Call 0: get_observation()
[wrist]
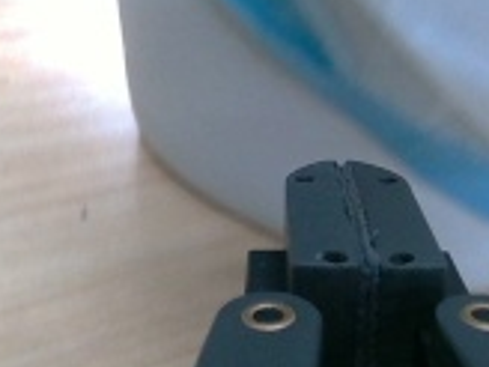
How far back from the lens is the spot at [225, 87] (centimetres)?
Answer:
20.0 cm
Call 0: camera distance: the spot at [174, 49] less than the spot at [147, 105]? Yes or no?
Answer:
Yes
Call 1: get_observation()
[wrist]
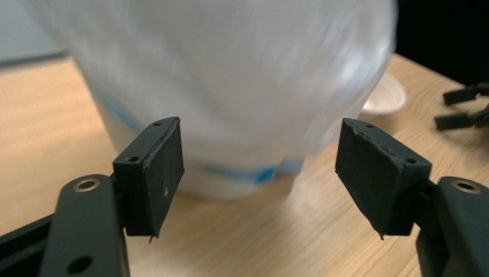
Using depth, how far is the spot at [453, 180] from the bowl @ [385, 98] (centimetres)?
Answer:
35.9 cm
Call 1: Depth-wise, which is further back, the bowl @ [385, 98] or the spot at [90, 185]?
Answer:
The bowl @ [385, 98]
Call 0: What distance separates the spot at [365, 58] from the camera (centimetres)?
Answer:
14.9 cm
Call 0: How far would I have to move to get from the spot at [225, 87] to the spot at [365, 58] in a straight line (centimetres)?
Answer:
6.1 cm
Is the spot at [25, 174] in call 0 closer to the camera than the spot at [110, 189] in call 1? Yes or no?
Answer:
No
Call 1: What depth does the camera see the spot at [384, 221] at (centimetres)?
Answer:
7.7 cm
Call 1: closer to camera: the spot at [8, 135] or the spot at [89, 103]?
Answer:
The spot at [8, 135]
